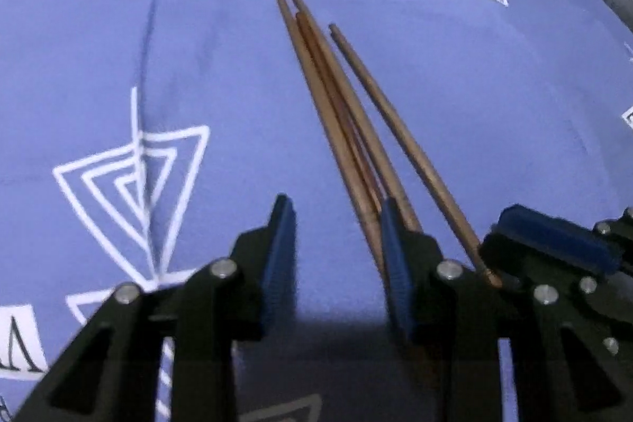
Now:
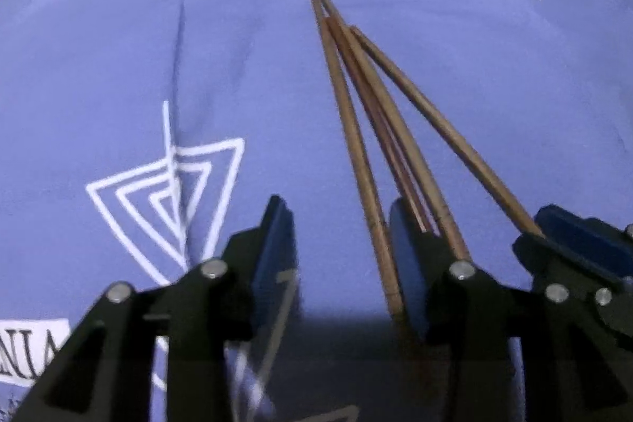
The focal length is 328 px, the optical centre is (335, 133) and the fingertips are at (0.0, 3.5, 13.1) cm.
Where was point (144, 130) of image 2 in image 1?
[112, 119]
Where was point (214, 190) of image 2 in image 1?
[178, 176]
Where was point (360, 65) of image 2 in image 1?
[327, 61]
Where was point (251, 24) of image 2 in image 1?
[221, 17]
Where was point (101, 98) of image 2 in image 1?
[71, 84]
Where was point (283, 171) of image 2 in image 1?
[246, 161]
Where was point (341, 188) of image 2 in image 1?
[303, 179]
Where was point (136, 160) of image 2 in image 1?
[103, 145]
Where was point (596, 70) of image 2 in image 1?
[560, 76]
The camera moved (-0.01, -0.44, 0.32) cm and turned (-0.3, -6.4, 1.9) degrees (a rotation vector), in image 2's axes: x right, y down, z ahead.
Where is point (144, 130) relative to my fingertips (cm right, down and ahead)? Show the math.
Match in image 1: (112, 119)
Lens distortion: too large to triangulate
Estimated depth ≈ 14.3 cm
Right of the camera ≈ -9.5 cm
Down from the camera ≈ -0.1 cm
From the fingertips = (right, down, depth) − fingertips = (-9.5, -0.1, 14.3) − (0.0, 3.5, 13.1) = (-9.5, -3.6, 1.2) cm
Would the fingertips close on that exact spot? no
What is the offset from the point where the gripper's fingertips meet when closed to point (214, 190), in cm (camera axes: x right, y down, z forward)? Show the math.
Match in image 1: (178, 176)
Lens distortion: significant, but it mostly cancels in the depth
Corrected for the turn = (178, 176) rotated by (0.3, 6.4, -1.9) degrees = (222, 177)
Shift in y = 177 − 190 = -13 px
Pixels from centre = 177 − 133 = 44 px
Depth = (focal length × move down − pixels from centre × move ahead) ÷ shift = (328 × (-0.44) − 44 × 0.32) ÷ (-13) = (-144.32 − 14.08) ÷ (-13) = -158.4 ÷ (-13) = 12.2 cm
Right of the camera ≈ -4.8 cm
Down from the camera ≈ 2.3 cm
From the fingertips = (right, down, depth) − fingertips = (-4.8, 2.3, 12.2) − (0.0, 3.5, 13.1) = (-4.8, -1.2, -0.9) cm
Would the fingertips close on that exact spot? maybe
